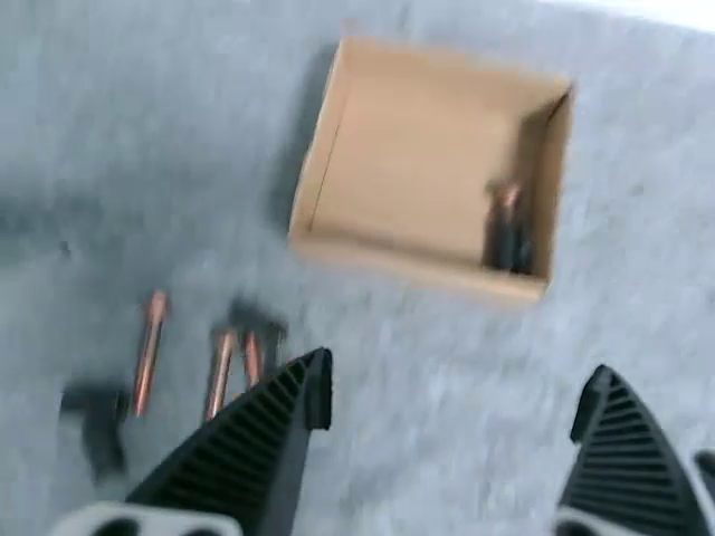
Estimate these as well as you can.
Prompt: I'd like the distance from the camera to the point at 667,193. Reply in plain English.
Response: The point at 667,193 lies at roughly 35.9 centimetres from the camera.

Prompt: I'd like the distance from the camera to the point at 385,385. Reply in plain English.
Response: The point at 385,385 lies at roughly 32.2 centimetres from the camera.

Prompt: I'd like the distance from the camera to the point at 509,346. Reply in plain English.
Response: The point at 509,346 lies at roughly 32.9 centimetres from the camera.

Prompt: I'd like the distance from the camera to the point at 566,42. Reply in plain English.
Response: The point at 566,42 lies at roughly 39.2 centimetres from the camera.

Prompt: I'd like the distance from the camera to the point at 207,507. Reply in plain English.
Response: The point at 207,507 lies at roughly 7.8 centimetres from the camera.

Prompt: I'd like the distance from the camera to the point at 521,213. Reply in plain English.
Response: The point at 521,213 lies at roughly 34.2 centimetres from the camera.

